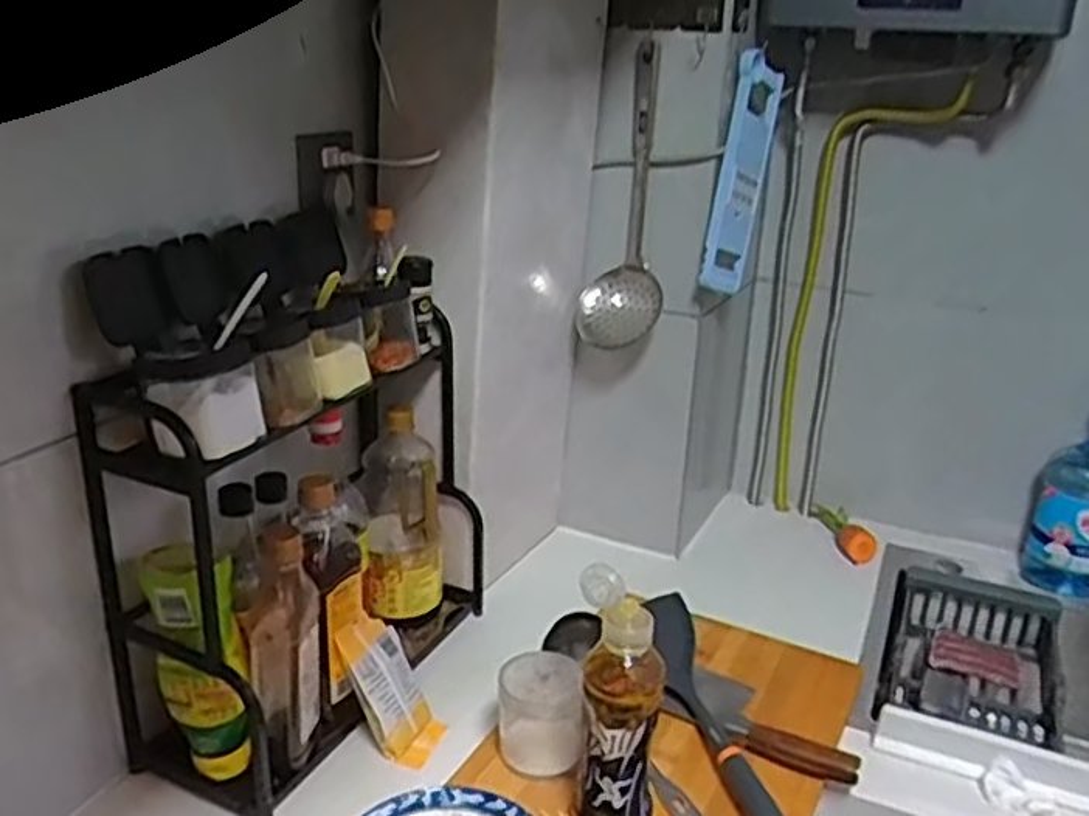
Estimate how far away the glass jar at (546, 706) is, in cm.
91.1
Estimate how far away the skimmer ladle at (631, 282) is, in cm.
113.4
